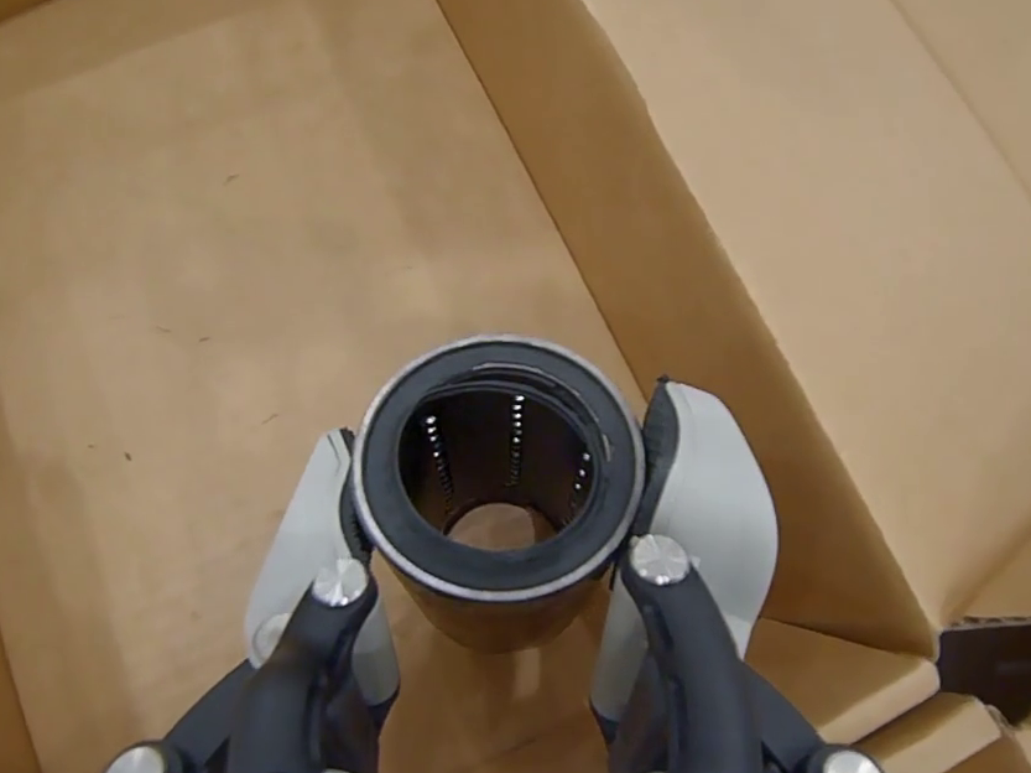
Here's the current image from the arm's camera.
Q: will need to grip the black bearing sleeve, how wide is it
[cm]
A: ~5.2 cm.
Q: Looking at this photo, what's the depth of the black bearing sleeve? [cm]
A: ~9.8 cm.
